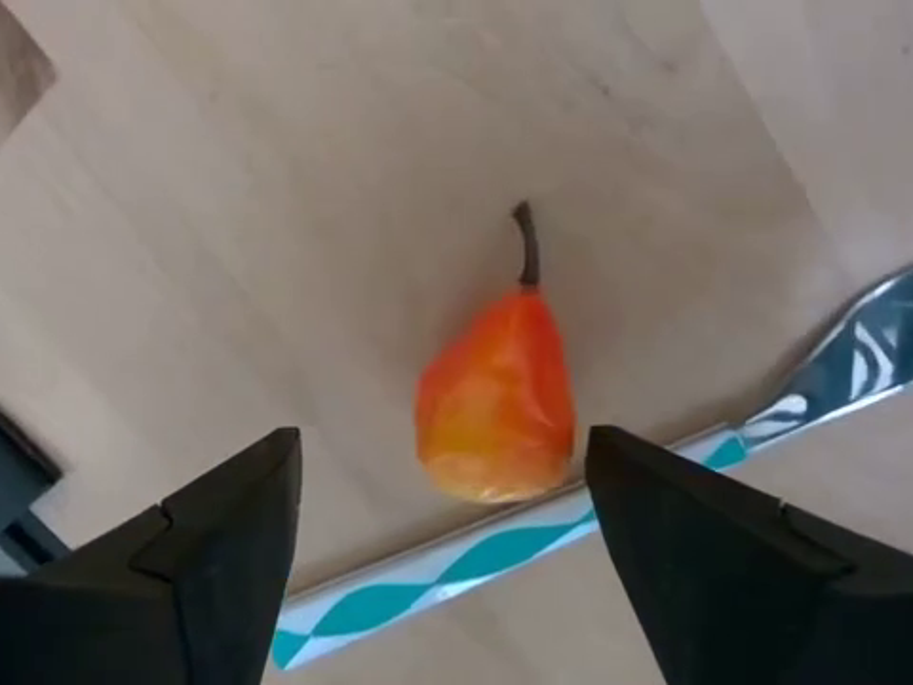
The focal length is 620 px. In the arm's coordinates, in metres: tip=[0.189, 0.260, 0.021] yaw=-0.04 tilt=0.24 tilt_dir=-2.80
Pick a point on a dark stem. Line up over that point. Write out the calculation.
Dark stem: at (529, 276)
Where the gripper would land: (443, 453)
Offset right in the picture ≈ 0.012 m
Offset up in the picture ≈ 0.025 m
Picture right, in the arm's axes = (cos(yaw), sin(yaw)) = (cos(-0.04), sin(-0.04)) = (0.999, -0.040)
Picture up, in the arm's axes = (-sin(yaw), cos(yaw)) = (0.040, 0.999)
Move = offset right * picture right + offset up * picture up = 0.012 * (0.999, -0.040) + 0.025 * (0.040, 0.999) = (0.013, 0.024) m
Goal = tip + move = (0.189, 0.260) + (0.013, 0.024) = (0.202, 0.284) m
Distance to move = sqrt(0.013^2 + 0.024^2) = 0.027 m
Lined up already (within 0.02 m)? 0.027 >= 0.02, so no
